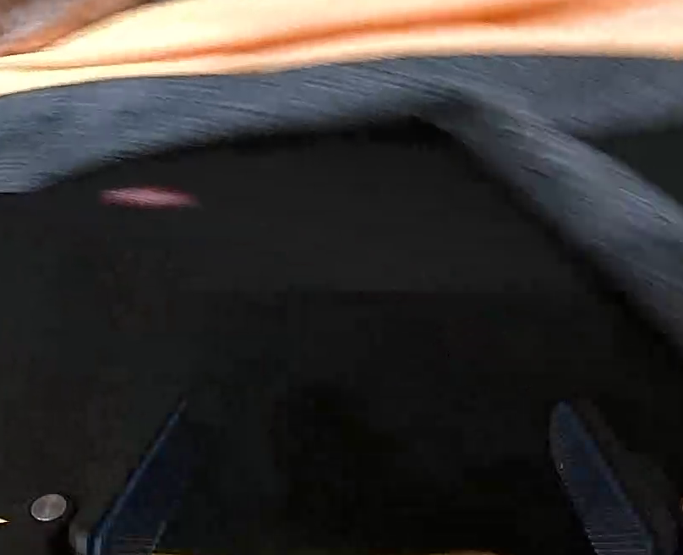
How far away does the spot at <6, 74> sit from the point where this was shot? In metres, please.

Approx. 0.214 meters

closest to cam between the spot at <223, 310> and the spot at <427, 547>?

The spot at <427, 547>

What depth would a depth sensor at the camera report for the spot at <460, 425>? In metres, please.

Approx. 0.148 meters

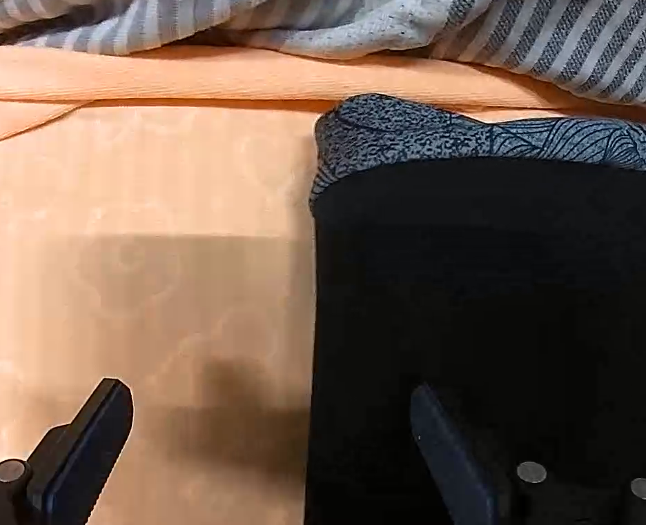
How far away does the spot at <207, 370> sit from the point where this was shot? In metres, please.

Approx. 0.168 meters

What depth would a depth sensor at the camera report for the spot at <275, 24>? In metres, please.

Approx. 0.181 meters

